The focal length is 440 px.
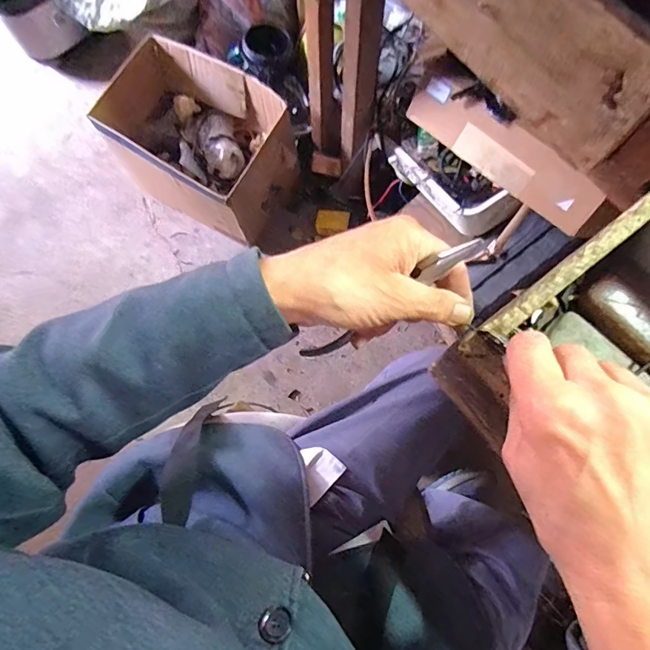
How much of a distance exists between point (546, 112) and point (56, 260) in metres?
1.033

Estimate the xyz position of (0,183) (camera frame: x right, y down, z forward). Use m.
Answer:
(-0.821, -0.358, 1.120)

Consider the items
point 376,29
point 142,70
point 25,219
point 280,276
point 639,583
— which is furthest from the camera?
point 25,219

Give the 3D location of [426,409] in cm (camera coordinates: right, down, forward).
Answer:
(11.2, 9.4, 49.2)

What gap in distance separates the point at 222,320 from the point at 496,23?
0.394m

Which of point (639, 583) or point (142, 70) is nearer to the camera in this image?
point (639, 583)

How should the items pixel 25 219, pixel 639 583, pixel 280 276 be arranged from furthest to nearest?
1. pixel 25 219
2. pixel 280 276
3. pixel 639 583

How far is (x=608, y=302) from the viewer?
1.191ft

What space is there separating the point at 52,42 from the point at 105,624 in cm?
143.0

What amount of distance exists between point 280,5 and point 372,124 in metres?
0.502

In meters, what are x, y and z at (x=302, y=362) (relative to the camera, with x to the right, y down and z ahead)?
(-0.052, 0.087, 1.028)

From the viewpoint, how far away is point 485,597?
450 millimetres

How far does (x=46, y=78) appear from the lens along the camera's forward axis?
123.9 cm

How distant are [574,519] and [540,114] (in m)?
0.390

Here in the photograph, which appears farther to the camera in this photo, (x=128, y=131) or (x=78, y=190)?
(x=78, y=190)

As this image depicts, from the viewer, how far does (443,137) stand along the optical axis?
0.750 meters

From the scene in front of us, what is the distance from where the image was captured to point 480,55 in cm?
45.6

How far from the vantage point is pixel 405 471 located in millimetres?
495

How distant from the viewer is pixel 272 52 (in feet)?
3.489

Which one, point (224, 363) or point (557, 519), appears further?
point (224, 363)

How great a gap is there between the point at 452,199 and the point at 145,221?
759 mm

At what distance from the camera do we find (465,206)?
76.4cm

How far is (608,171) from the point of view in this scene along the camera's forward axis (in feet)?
1.500
